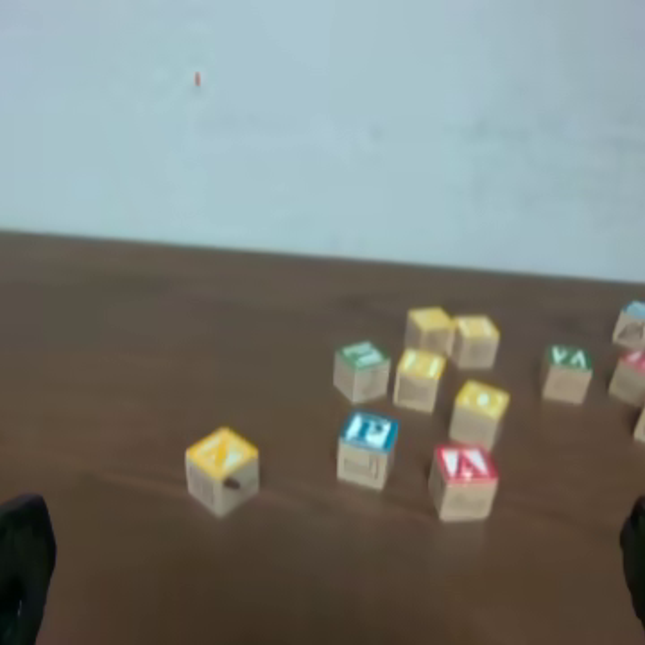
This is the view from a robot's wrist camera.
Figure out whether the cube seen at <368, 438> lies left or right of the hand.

right

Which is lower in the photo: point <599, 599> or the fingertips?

point <599, 599>

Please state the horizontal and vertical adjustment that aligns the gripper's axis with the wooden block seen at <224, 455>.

left 5.9 centimeters, then down 13.5 centimeters

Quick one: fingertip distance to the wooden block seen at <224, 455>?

23.6 centimeters

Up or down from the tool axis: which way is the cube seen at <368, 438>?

down

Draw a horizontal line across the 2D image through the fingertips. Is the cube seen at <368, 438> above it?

yes

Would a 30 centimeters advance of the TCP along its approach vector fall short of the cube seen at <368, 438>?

no

